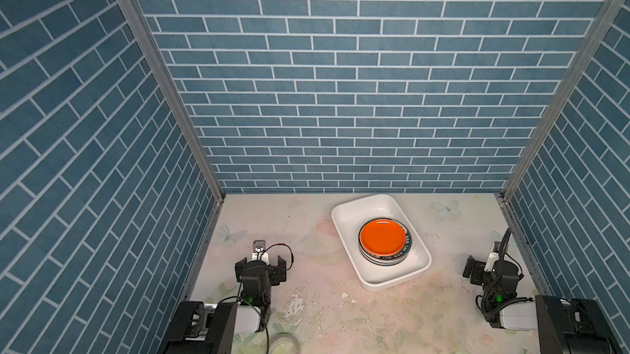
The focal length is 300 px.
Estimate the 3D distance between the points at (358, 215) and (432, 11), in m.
0.666
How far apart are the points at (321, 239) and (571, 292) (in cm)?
81.8
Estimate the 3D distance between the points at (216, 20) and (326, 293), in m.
0.828
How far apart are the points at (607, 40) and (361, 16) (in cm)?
65.7
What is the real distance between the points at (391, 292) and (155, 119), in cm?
88.4
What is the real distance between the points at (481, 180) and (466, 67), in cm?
49.3
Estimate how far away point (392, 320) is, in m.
0.907
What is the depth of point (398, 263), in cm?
100.9
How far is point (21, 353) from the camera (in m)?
0.515
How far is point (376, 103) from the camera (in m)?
0.980
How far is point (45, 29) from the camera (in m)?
0.563
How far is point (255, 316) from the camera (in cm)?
67.1
